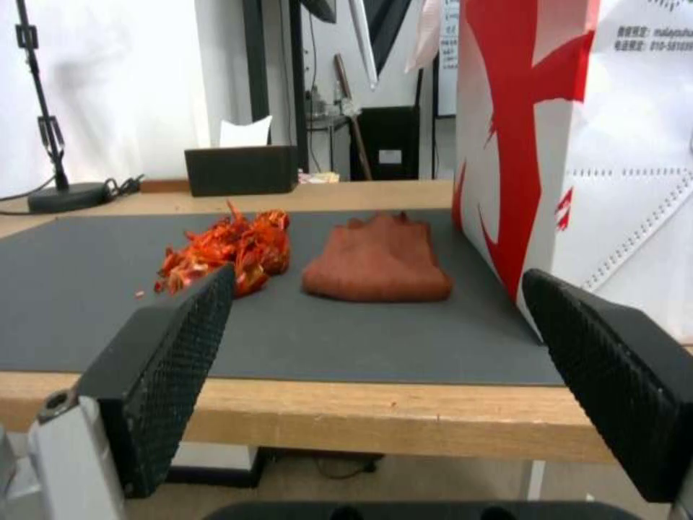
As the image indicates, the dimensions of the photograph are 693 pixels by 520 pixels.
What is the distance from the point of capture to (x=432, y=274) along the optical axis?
13.27 inches

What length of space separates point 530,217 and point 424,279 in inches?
3.92

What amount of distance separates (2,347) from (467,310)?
0.396 m

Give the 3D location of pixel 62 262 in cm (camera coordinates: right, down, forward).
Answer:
(-37.8, 0.1, 46.2)

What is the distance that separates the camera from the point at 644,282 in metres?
0.249

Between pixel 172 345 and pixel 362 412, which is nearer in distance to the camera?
pixel 172 345

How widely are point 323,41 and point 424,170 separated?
108.1 centimetres

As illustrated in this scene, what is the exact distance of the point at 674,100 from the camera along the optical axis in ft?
0.733

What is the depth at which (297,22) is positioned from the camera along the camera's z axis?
4.208ft

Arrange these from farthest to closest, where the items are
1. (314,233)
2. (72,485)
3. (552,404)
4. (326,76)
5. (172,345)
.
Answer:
(326,76) > (314,233) > (552,404) > (172,345) > (72,485)

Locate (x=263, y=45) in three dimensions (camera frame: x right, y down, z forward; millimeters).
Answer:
(-229, -443, 956)

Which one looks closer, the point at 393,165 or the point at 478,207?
the point at 478,207

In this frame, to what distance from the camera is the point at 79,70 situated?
86.1 centimetres

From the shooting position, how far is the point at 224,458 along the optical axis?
3.691 ft

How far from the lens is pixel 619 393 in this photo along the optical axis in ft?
0.270

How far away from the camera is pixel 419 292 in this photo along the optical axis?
32.9 centimetres

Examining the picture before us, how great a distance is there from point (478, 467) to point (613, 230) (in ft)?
3.469
